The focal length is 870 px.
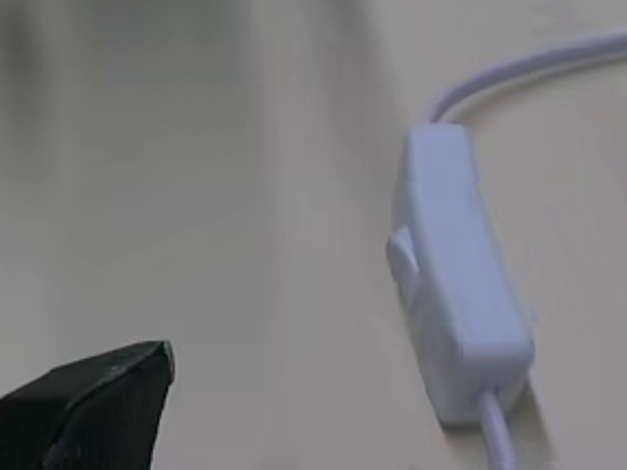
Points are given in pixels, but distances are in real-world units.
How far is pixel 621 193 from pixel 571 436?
0.209 ft

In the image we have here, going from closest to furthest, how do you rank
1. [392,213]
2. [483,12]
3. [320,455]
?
[320,455]
[392,213]
[483,12]

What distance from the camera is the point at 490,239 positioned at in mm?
162

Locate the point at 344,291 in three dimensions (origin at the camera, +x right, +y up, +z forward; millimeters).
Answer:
(7, -12, 182)

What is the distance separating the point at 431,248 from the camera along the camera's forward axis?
16.1cm

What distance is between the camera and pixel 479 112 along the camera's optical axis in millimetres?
213

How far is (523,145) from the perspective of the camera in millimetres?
206

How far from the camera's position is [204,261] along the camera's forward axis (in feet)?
0.619

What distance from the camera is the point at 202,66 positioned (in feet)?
0.742

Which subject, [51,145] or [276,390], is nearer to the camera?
[276,390]

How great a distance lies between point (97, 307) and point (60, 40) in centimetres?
8.7

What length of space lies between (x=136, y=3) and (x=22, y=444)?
190mm

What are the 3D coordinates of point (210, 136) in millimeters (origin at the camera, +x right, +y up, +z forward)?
(-24, 23, 211)

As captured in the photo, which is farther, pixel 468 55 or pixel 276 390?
pixel 468 55

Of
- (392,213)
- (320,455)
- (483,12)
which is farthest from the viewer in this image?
(483,12)

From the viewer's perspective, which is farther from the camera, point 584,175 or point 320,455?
point 584,175

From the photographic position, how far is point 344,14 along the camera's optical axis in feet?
0.776

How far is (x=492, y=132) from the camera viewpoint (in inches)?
8.20

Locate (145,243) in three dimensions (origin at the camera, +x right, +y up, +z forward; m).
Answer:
(-0.036, -0.002, 0.192)

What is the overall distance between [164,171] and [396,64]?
0.216 ft

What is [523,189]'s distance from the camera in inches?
7.78

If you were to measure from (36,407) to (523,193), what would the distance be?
0.142 metres

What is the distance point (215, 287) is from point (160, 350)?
3.31 inches
